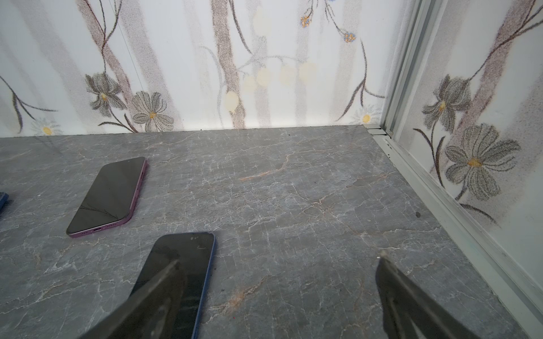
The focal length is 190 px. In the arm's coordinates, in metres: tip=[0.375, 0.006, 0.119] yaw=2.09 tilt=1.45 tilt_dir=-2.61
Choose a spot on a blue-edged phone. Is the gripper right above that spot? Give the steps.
Blue-edged phone: pixel (191, 258)
Spot straight below the gripper: below the image
Offset right in the image ≈ -0.098 m
Offset up in the image ≈ 0.069 m
Image right, in the arm's axes = (cos(yaw), sin(yaw)) = (cos(2.09), sin(2.09)) = (-0.496, 0.868)
Image up, in the arm's axes = (-sin(yaw), cos(yaw)) = (-0.868, -0.496)
Move = offset right · image right + offset up · image up = -0.098 · (-0.496, 0.868) + 0.069 · (-0.868, -0.496) = (-0.011, -0.119) m
New position = tip + move = (0.375, 0.006) + (-0.011, -0.119) = (0.364, -0.113) m
Distance to move = √((-0.011)² + (-0.119)²) = 0.120 m
Lined up (within 0.02 m)? 0.120 ≥ 0.02, so no
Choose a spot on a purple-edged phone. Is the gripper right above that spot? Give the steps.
Purple-edged phone: pixel (108, 195)
Spot straight below the gripper: below the image
Offset right in the image ≈ -0.257 m
Offset up in the image ≈ 0.164 m
Image right, in the arm's axes = (cos(yaw), sin(yaw)) = (cos(2.09), sin(2.09)) = (-0.496, 0.868)
Image up, in the arm's axes = (-sin(yaw), cos(yaw)) = (-0.868, -0.496)
Move = offset right · image right + offset up · image up = -0.257 · (-0.496, 0.868) + 0.164 · (-0.868, -0.496) = (-0.015, -0.304) m
New position = tip + move = (0.375, 0.006) + (-0.015, -0.304) = (0.360, -0.298) m
Distance to move = √((-0.015)² + (-0.304)²) = 0.304 m
Lined up (within 0.02 m)? 0.304 ≥ 0.02, so no
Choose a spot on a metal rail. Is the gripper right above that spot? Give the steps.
Metal rail: pixel (440, 188)
Spot straight below the gripper: below the image
Offset right in the image ≈ 0.295 m
Offset up in the image ≈ 0.216 m
Image right, in the arm's axes = (cos(yaw), sin(yaw)) = (cos(2.09), sin(2.09)) = (-0.496, 0.868)
Image up, in the arm's axes = (-sin(yaw), cos(yaw)) = (-0.868, -0.496)
Move = offset right · image right + offset up · image up = 0.295 · (-0.496, 0.868) + 0.216 · (-0.868, -0.496) = (-0.334, 0.149) m
New position = tip + move = (0.375, 0.006) + (-0.334, 0.149) = (0.041, 0.155) m
Distance to move = √((-0.334)² + 0.149²) = 0.366 m
Lined up (within 0.02 m)? 0.366 ≥ 0.02, so no
